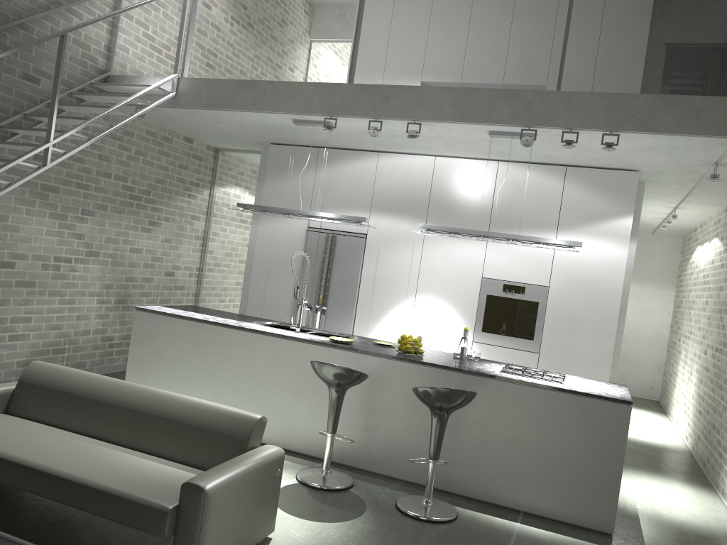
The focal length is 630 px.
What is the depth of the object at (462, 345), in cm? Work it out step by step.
Edges: (467, 326), (456, 357)
True span ≈ 28.4 cm
Span in pixels = √((467 − 456)² + (357 − 326)²) = 33 px
Depth = focal length × true span ÷ span in pixels = 630 × 28.4 ÷ 33 = 542.2 cm
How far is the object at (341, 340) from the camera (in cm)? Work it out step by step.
Edges: (329, 338), (353, 341)
True span ≈ 21.3 cm
Span in pixels = √((353 − 329)² + (341 − 338)²) = 24 px
Depth = focal length × true span ÷ span in pixels = 630 × 21.3 ÷ 24 = 559.1 cm
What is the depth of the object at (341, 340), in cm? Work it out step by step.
Edges: (329, 338), (353, 340)
True span ≈ 21.0 cm
Span in pixels = √((353 − 329)² + (340 − 338)²) = 24 px
Depth = focal length × true span ÷ span in pixels = 630 × 21.0 ÷ 24 = 551.2 cm
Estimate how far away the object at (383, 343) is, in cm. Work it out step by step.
Edges: (373, 341), (396, 345)
True span ≈ 21.8 cm
Span in pixels = √((396 − 373)² + (345 − 341)²) = 23 px
Depth = focal length × true span ÷ span in pixels = 630 × 21.8 ÷ 23 = 597.1 cm
